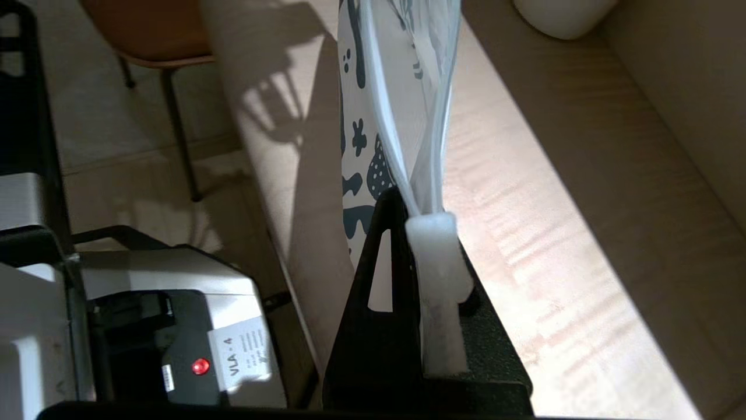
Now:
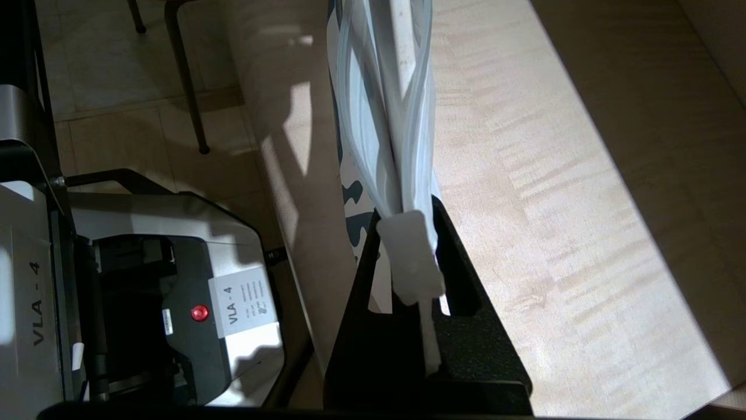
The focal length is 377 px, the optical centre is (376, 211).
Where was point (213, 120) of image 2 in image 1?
[204, 168]
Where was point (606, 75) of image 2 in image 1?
[574, 144]
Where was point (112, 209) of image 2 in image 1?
[110, 267]
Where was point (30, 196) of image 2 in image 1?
[50, 277]
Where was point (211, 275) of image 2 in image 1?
[210, 327]
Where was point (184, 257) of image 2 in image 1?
[183, 311]
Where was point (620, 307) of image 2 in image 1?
[603, 357]
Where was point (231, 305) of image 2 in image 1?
[231, 357]
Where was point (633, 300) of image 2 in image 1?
[614, 350]
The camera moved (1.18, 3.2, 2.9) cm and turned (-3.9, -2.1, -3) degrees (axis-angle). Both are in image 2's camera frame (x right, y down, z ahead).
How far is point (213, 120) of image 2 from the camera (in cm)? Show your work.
Match in image 1: (204, 168)
Lens distortion: small
Without the rotation = (204, 168) rotated by (3.9, 2.1, 3) degrees = (222, 134)
Shift in y = 134 − 120 = 14 px
Pixels from centre = 134 − 211 = -77 px
Depth = (focal length × move down − pixels from centre × move ahead) / shift = (377 × 3.2 − (-77) × 2.9) / 14 = (1206.4 − (-223.3)) / 14 = 1429.7 / 14 = 102.1 cm
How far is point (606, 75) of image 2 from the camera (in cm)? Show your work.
Match in image 1: (574, 144)
Lens distortion: small
Without the rotation = (574, 144) rotated by (3.9, 2.1, 3) degrees = (599, 127)
Shift in y = 127 − 75 = 52 px
Pixels from centre = 127 − 211 = -84 px
Depth = (focal length × move down − pixels from centre × move ahead) / shift = (377 × 3.2 − (-84) × 2.9) / 52 = (1206.4 − (-243.6)) / 52 = 1450 / 52 = 27.9 cm
